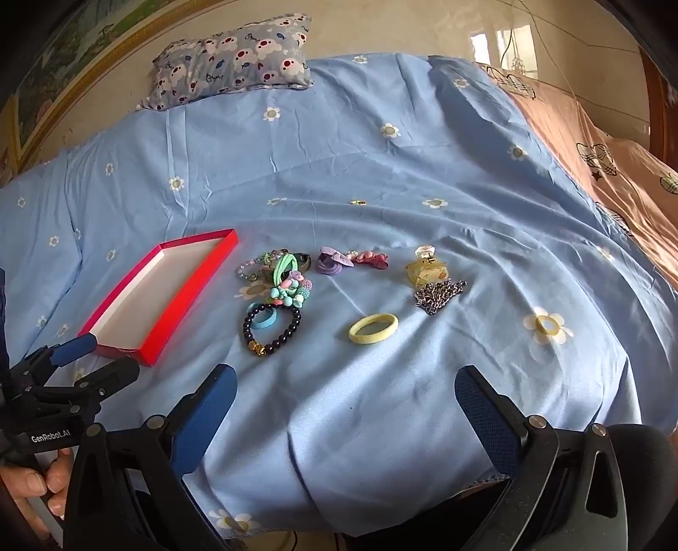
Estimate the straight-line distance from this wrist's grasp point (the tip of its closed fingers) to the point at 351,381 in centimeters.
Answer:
5.6

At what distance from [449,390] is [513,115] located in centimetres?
70.9

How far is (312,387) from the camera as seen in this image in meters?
0.17

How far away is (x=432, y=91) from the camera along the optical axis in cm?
56.6

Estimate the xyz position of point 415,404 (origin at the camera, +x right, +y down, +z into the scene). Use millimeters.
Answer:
(48, 78, 162)

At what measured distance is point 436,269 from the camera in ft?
0.81

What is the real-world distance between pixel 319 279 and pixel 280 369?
0.13m

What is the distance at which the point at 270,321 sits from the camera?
24.7 cm

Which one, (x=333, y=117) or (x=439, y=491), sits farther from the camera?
(x=333, y=117)

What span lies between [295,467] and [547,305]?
0.25 metres

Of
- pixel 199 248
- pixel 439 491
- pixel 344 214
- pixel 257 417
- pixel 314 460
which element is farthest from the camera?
pixel 199 248

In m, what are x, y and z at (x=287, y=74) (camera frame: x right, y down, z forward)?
(-0.155, -0.590, 0.519)

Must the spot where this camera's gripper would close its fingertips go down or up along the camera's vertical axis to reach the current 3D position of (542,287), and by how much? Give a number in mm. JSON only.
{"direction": "up", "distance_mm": 39}

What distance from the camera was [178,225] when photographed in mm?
580

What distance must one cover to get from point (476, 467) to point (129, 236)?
907mm

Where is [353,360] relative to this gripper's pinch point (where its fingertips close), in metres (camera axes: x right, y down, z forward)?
(0.006, 0.016, 0.059)

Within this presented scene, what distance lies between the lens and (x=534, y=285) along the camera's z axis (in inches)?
8.60

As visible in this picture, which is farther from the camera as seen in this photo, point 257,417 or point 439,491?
point 257,417

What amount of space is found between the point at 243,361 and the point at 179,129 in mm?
741

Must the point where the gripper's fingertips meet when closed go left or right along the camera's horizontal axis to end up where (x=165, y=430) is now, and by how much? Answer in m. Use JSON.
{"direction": "left", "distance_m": 0.055}

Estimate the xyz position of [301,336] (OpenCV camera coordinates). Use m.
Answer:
(-0.037, 0.040, 0.223)

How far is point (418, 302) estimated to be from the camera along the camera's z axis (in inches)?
9.26

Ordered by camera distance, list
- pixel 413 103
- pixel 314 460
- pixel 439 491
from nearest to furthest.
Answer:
1. pixel 439 491
2. pixel 314 460
3. pixel 413 103

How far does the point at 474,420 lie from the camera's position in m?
0.08

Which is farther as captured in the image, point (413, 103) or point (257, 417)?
point (413, 103)

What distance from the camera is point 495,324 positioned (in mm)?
196

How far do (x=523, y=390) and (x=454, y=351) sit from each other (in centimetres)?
6.6
